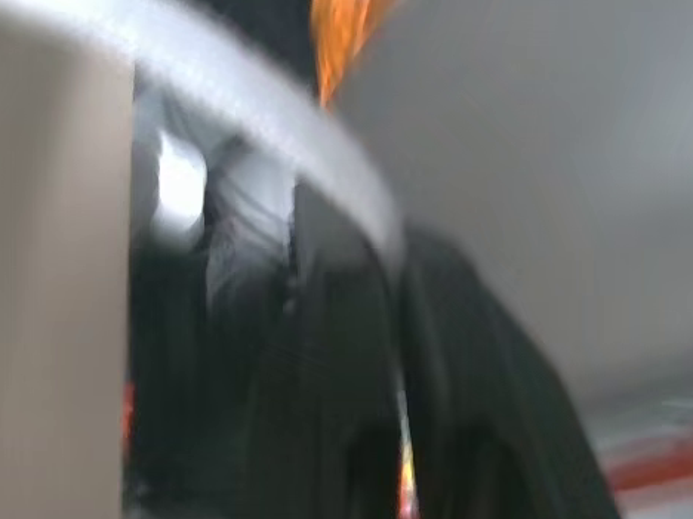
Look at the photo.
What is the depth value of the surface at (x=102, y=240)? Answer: roughly 177 millimeters
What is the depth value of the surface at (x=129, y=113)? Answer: roughly 212 millimeters
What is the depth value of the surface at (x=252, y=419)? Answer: roughly 63 millimeters
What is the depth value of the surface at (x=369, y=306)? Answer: roughly 69 millimeters
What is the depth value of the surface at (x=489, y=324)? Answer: roughly 69 millimeters
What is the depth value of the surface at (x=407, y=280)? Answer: roughly 75 millimeters
